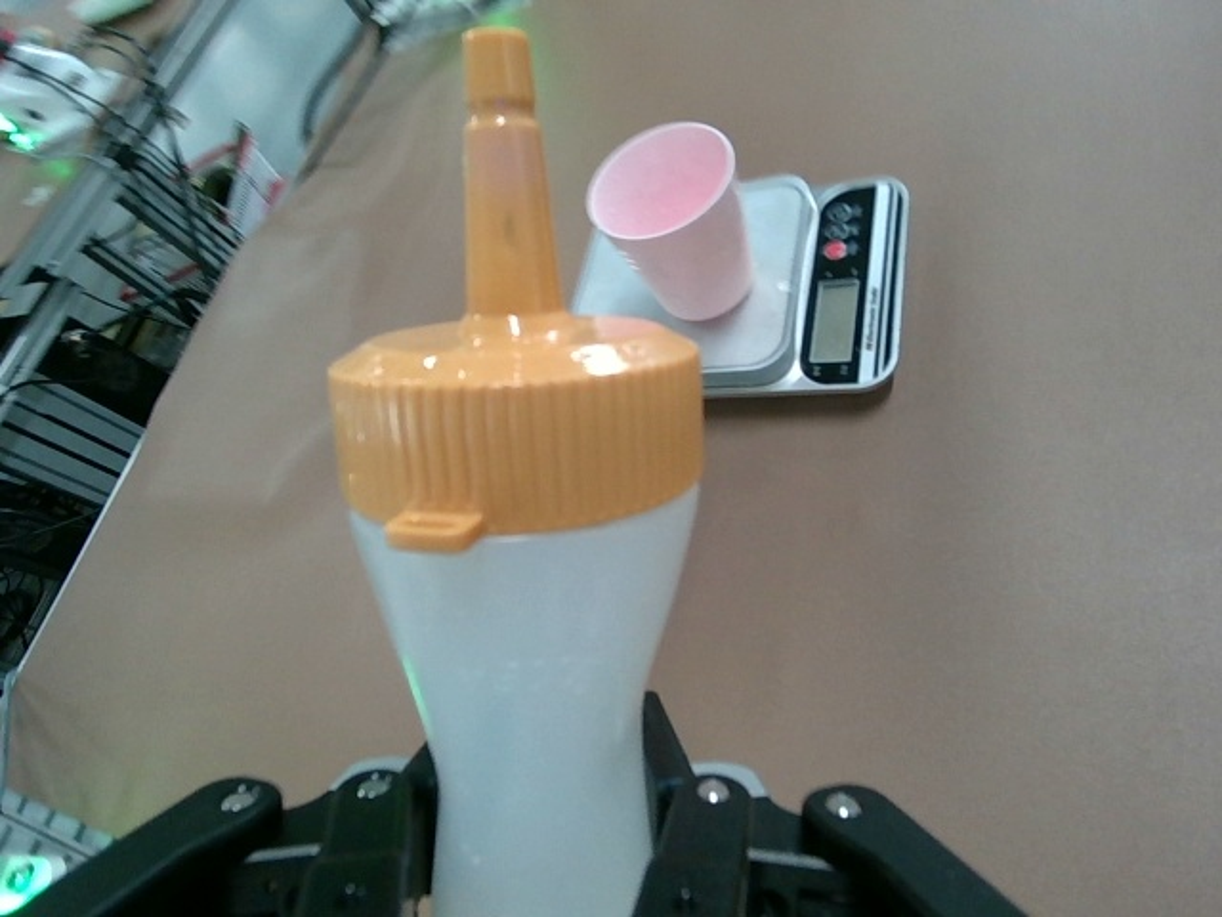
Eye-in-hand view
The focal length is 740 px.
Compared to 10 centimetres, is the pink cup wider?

No

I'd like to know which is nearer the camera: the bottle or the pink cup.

The bottle

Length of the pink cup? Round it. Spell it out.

Ten centimetres

